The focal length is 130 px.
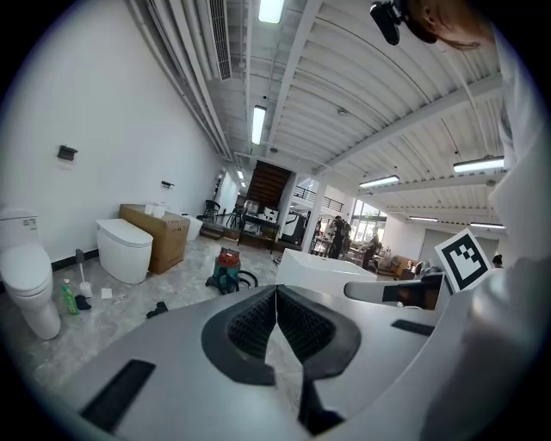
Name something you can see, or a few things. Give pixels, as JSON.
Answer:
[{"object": "nozzle", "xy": [157, 308]}]

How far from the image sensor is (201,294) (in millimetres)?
1183

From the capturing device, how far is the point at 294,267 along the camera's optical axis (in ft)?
5.361

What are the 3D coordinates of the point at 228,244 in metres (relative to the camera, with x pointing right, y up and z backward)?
(-1.236, -0.602, -3.330)

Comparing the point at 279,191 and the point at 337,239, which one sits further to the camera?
the point at 279,191

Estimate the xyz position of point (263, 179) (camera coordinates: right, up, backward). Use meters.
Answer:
(-0.438, 1.665, -4.983)

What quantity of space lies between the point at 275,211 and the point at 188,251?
344.0 centimetres

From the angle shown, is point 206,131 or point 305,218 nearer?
point 206,131

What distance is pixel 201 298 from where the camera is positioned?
3.671ft

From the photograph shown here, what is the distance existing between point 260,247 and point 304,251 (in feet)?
4.810

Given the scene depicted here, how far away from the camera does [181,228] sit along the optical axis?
1.470 metres

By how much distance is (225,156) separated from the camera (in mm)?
4073

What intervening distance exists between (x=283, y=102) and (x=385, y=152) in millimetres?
2251

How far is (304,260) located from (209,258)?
1602mm

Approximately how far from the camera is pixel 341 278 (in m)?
1.521

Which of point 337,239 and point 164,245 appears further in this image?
point 337,239

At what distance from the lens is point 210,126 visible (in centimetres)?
225.4

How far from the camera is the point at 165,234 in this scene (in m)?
1.174
